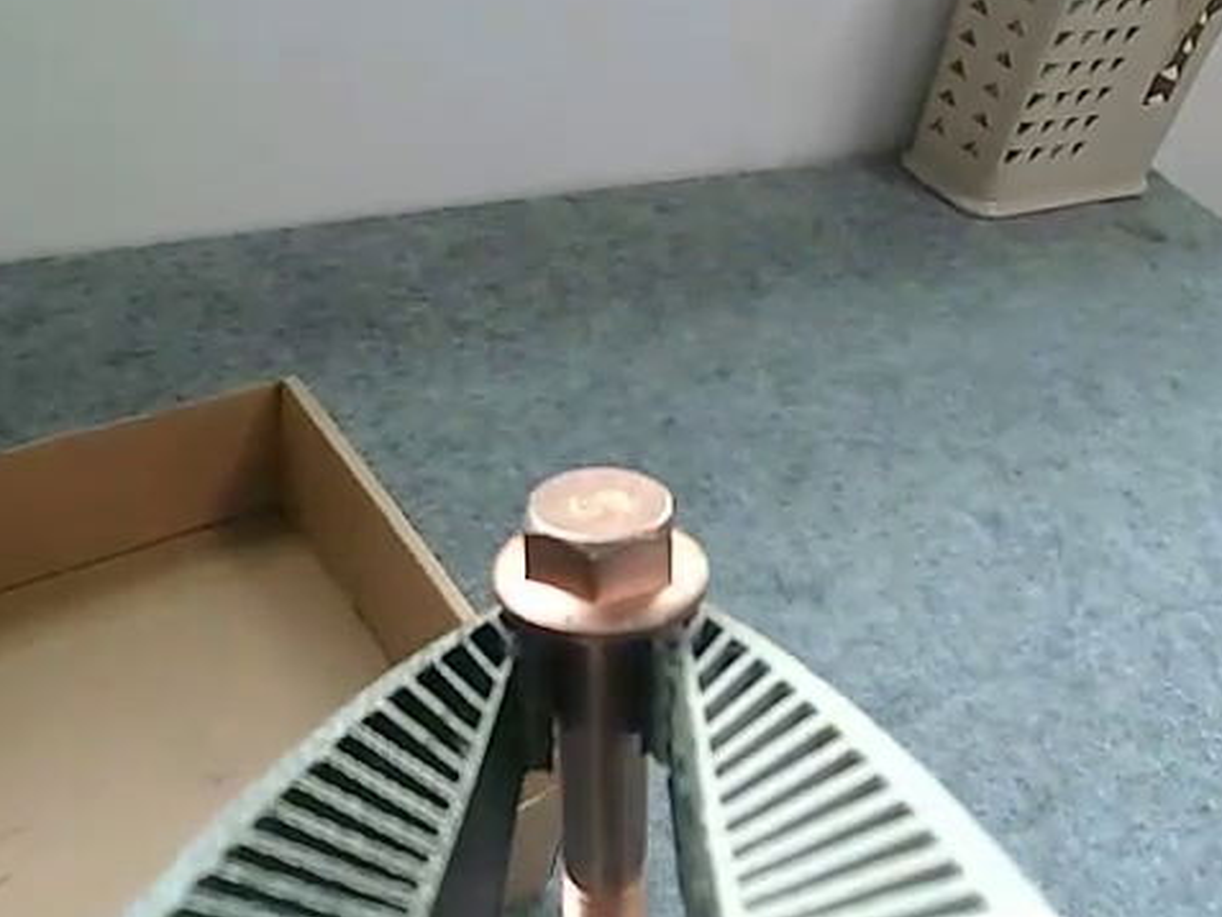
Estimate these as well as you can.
**Question:** Could a hand that only just wraps around the bolt at (600, 541) manage to wrap around the perforated basket at (1082, 29)?
**Answer:** no

**Question:** Someone directly behind the camera, looking where it looks, wants to face the perforated basket at (1082, 29). Should they turn right or left?
**Answer:** right

**Question:** Which one is the better candidate to be covered up by placing the other over it, the perforated basket at (1082, 29) or the bolt at (600, 541)?
**Answer:** the bolt

